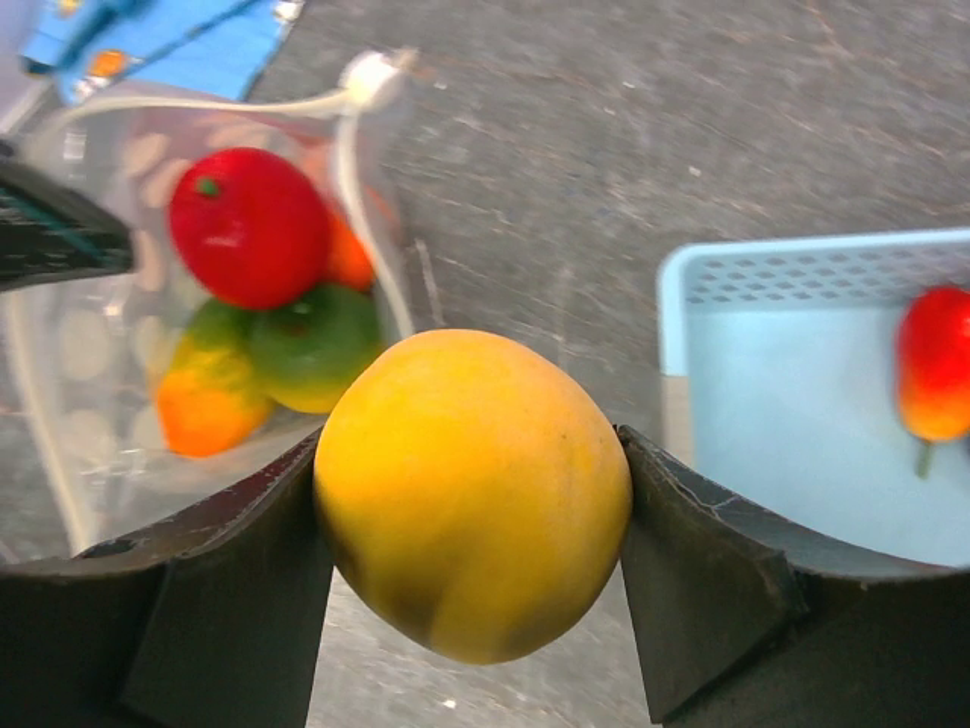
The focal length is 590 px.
[request] If the image is revealed gradually from the bottom up, which of the red fruit at pixel (250, 223) or the yellow fruit at pixel (473, 473) appears last?
[reply] The red fruit
[request] If a photographer sorted just the red fruit at pixel (250, 223) and the yellow fruit at pixel (473, 473) into near and far layers, would the yellow fruit at pixel (473, 473) go in the foreground or the background?
[reply] The foreground
[request] Which way should I push the red fruit at pixel (250, 223) to get it closer to the yellow fruit at pixel (473, 473): left or right, from the camera's view?
[reply] Right
